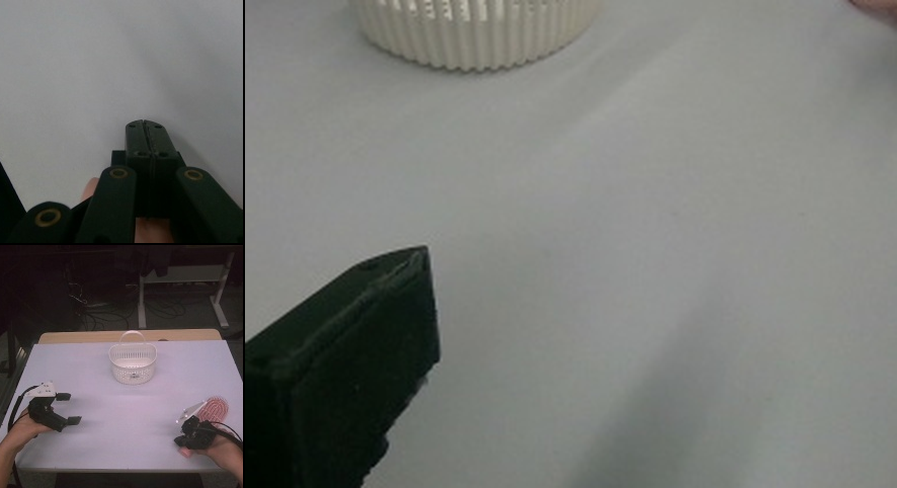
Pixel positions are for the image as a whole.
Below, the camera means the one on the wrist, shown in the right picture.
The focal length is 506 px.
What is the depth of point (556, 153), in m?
0.238
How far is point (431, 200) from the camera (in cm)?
21.1
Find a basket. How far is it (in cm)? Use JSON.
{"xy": [471, 5], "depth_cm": 23.0}
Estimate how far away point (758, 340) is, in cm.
19.1
